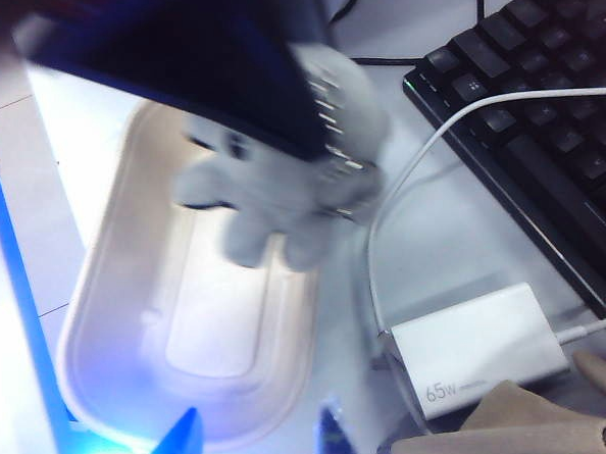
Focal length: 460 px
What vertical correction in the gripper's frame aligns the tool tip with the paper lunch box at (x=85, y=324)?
down: 0.069 meters
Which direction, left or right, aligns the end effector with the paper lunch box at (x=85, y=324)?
left
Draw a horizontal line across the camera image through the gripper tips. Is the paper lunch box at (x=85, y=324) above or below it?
above
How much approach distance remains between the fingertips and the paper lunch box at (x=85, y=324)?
0.099 meters
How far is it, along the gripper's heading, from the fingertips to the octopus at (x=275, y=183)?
0.073 meters
